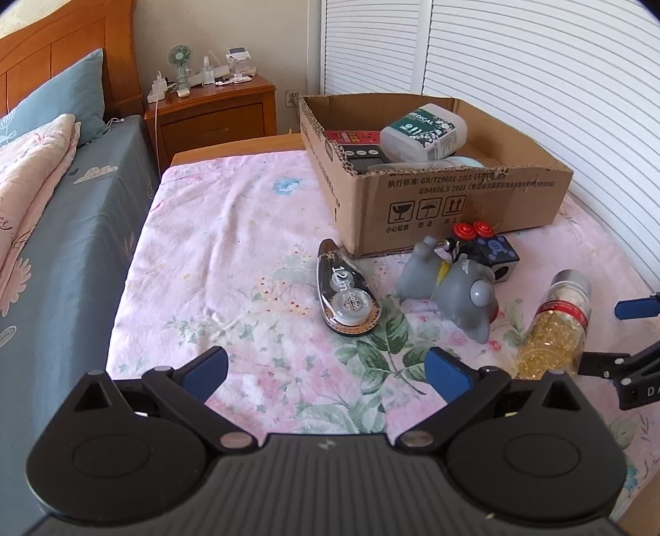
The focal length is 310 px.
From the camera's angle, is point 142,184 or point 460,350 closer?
point 460,350

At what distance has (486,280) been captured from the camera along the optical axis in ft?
0.589

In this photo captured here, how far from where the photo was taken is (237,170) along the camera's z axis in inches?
13.75

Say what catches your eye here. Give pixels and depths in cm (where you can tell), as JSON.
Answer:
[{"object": "clear capsule bottle", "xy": [557, 326]}, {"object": "white medical bottle", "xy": [421, 132], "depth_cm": 28.5}, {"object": "cardboard box", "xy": [454, 206], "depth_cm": 22.7}, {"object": "wooden nightstand", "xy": [215, 111], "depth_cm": 91.4}, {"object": "correction tape", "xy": [345, 293], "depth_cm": 20.8}]

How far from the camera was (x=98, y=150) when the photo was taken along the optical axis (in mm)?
673

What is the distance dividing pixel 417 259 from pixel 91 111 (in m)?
1.132

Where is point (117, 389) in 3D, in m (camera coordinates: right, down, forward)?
(-0.062, 0.034, 0.072)

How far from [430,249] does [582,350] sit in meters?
0.131

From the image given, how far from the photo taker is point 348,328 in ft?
0.643

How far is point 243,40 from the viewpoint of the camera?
1.049 meters

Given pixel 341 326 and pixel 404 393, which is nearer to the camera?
pixel 404 393

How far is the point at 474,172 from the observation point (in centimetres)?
20.6

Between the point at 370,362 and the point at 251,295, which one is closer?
the point at 370,362

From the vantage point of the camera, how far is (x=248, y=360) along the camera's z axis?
0.187 meters

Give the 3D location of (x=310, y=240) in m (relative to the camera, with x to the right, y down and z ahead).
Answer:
(-0.013, -0.031, 0.263)

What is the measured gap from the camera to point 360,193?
7.78 inches

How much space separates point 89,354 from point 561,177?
0.575m

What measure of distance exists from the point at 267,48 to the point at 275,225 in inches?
52.92
